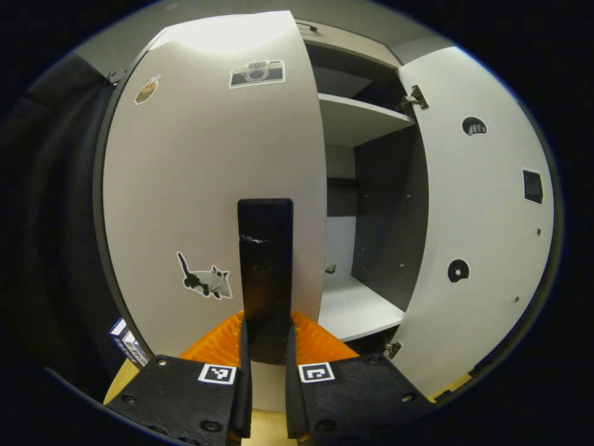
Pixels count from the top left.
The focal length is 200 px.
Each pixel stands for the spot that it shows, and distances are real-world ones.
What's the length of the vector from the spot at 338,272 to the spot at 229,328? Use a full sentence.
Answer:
A string stretched from the spot at 338,272 to the spot at 229,328 would measure 45.8 cm.
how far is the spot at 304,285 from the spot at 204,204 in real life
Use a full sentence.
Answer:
The Euclidean distance from the spot at 204,204 to the spot at 304,285 measures 11.2 cm.
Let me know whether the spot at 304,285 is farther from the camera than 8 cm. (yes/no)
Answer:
yes
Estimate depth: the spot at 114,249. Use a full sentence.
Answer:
The distance from the camera to the spot at 114,249 is 13.5 cm.
